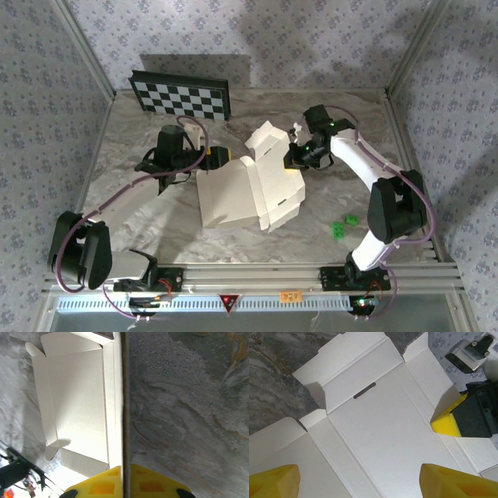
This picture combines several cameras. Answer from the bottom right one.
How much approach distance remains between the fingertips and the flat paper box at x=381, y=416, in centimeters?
16.2 centimeters
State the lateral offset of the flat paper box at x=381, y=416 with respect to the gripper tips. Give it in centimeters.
right 3.4 centimeters
